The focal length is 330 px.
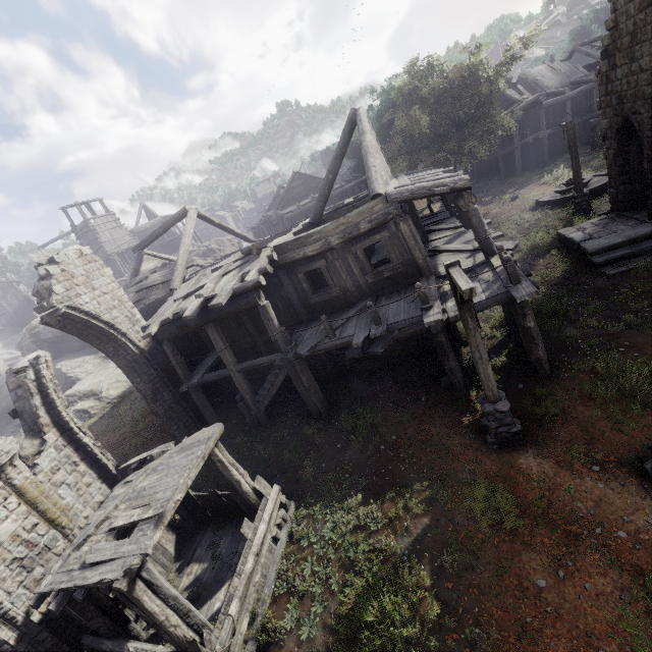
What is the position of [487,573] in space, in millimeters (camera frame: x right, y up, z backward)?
(2927, -4479, -5910)

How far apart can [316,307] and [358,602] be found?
8.82 m

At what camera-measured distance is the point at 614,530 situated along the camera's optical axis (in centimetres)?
567

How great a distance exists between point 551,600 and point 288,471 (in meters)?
6.74

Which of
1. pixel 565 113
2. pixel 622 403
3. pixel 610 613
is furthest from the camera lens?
pixel 565 113

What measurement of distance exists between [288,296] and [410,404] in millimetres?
5873

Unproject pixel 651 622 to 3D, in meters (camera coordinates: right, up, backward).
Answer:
(4.49, -4.09, -4.49)

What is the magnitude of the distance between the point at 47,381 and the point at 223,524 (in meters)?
6.09

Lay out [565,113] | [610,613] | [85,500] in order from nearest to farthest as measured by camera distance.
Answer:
[610,613]
[85,500]
[565,113]

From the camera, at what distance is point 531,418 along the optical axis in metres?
8.34

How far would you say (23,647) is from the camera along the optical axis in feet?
20.8

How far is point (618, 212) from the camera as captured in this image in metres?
14.5

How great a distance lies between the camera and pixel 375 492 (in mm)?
8195

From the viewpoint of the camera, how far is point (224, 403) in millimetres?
15344

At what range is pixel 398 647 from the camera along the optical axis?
5504mm

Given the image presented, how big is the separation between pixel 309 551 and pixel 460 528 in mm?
3444

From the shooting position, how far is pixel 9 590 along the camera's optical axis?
257 inches

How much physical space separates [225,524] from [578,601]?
794 centimetres

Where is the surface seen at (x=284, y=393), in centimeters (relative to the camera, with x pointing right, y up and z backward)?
(-179, -294, -1414)

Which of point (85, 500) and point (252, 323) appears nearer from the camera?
point (85, 500)

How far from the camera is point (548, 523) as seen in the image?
6250mm

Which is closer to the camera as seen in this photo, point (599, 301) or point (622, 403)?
point (622, 403)

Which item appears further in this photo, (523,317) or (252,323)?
(252,323)
